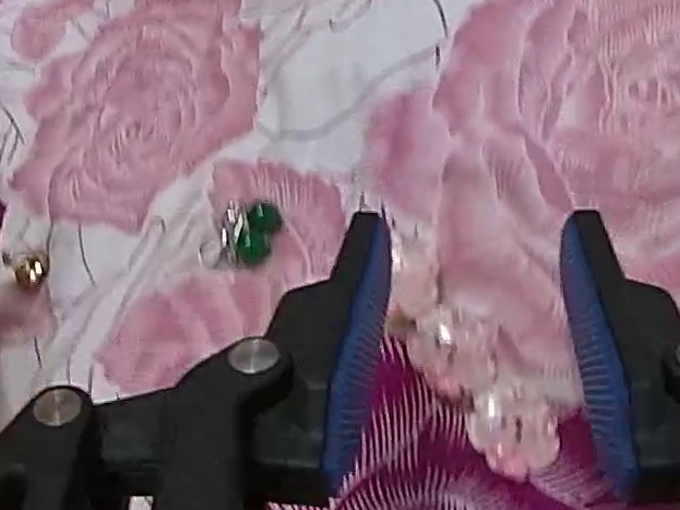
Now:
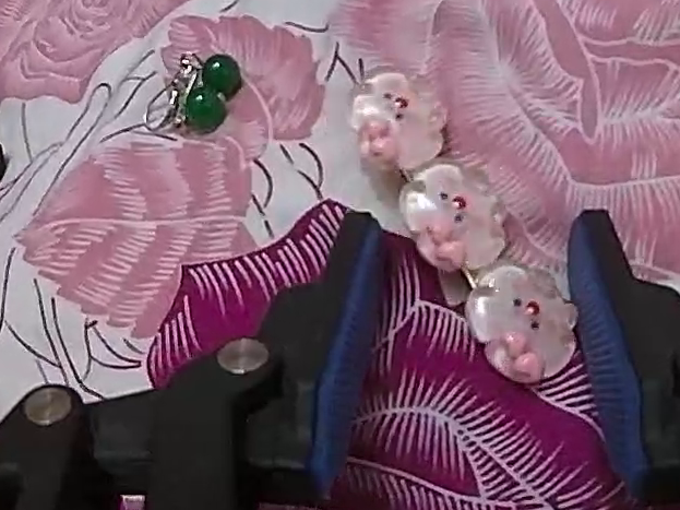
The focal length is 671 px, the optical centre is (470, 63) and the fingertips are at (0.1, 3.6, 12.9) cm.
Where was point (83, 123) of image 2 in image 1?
[142, 255]
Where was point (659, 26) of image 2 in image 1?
[632, 174]
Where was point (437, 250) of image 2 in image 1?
[442, 383]
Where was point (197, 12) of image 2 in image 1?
[236, 156]
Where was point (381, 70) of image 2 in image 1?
[400, 216]
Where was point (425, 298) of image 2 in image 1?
[440, 402]
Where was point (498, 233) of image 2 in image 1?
[493, 358]
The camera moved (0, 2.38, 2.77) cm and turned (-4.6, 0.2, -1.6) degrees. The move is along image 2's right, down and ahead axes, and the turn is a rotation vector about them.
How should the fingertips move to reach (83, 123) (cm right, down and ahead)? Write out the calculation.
In image 1: (142, 255)
Lens distortion: too large to triangulate
Estimated depth ≈ 15.0 cm
Right of the camera ≈ -9.9 cm
Down from the camera ≈ 1.5 cm
From the fingertips = (right, down, depth) - fingertips = (-9.9, 1.5, 15.0) - (0.1, 3.6, 12.9) = (-10.0, -2.1, 2.1) cm
Between the fingers? no
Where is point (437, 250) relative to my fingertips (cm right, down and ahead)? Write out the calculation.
In image 1: (442, 383)
Lens distortion: too large to triangulate
Estimated depth ≈ 11.1 cm
Right of the camera = (x - centre x) · depth / focal length = (437 - 470) · 11.1 / 671 = -0.5 cm
Down from the camera = (y - centre y) · depth / focal length = (250 - 63) · 11.1 / 671 = 3.1 cm
From the fingertips = (right, down, depth) - fingertips = (-0.5, 3.1, 11.1) - (0.1, 3.6, 12.9) = (-0.6, -0.5, -1.8) cm
Between the fingers? yes
